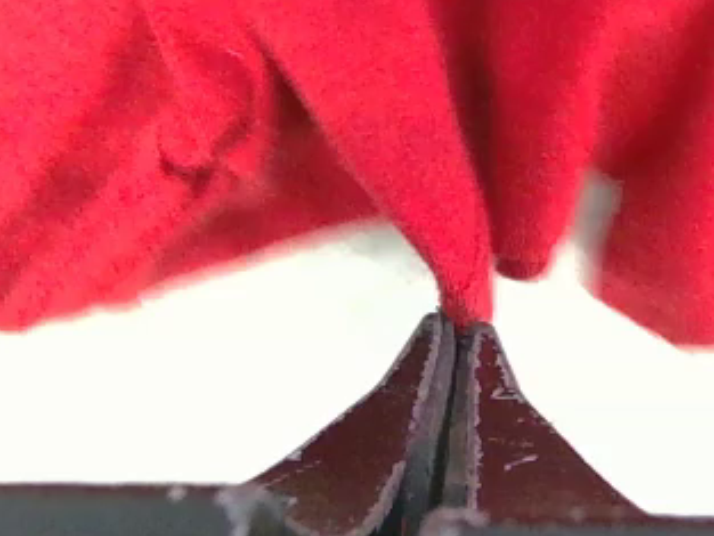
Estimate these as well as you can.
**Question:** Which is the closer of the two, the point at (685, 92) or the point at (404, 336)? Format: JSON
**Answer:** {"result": "point at (685, 92)"}

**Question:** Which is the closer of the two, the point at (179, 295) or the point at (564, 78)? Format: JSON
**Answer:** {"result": "point at (564, 78)"}

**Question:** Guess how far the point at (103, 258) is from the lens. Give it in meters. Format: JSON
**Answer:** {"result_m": 0.171}

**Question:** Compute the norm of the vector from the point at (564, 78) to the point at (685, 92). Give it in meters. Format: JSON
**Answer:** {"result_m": 0.023}

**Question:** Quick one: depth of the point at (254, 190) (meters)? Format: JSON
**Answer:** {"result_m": 0.177}

